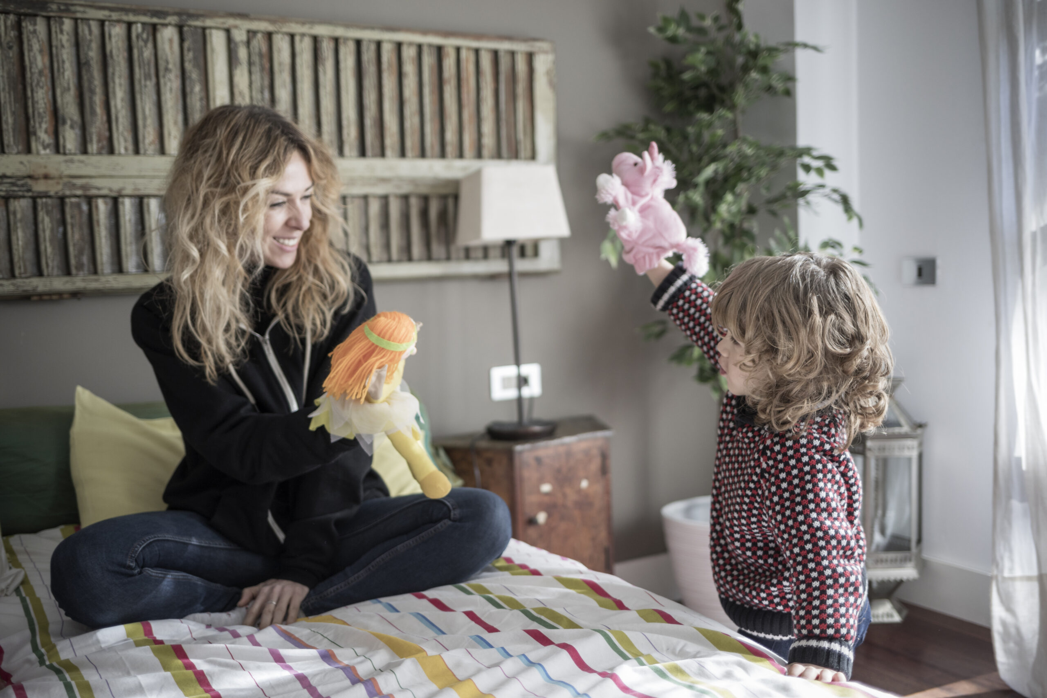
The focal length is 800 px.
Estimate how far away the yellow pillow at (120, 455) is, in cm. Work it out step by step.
Edges: (84, 387), (84, 526)
Actual size: about 29.3 cm
Size in pixels = 526 - 387 = 139 px
Depth = focal length * actual size / size in pixels = 800 * 29.3 / 139 = 168.6 cm
